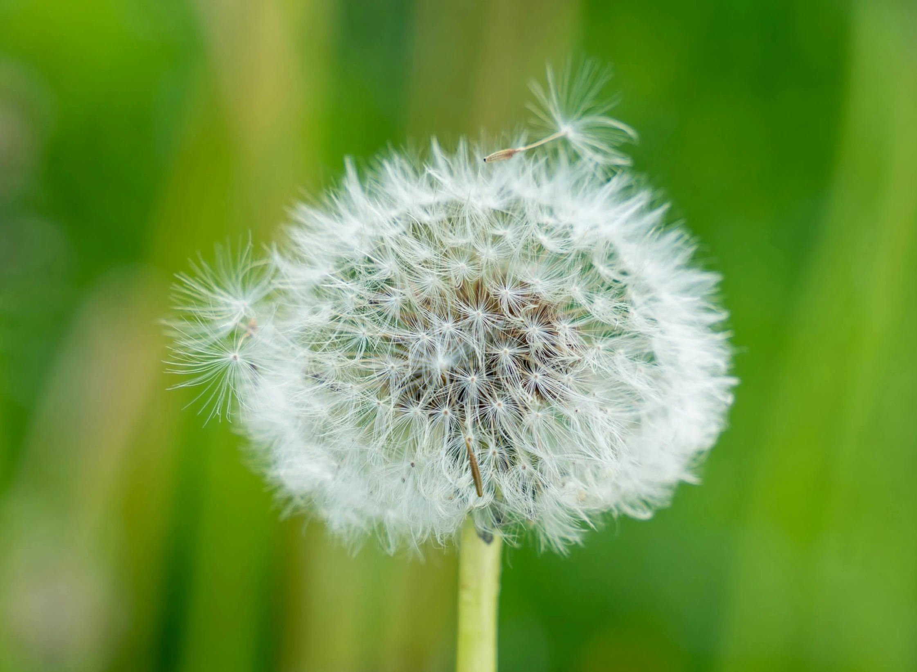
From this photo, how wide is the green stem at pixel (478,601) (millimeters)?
3 millimeters
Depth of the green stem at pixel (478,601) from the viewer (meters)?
0.078 meters
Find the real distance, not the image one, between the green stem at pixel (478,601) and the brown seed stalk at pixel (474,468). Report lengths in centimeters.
1.0 centimeters
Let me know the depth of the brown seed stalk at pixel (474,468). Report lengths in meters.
0.078 meters
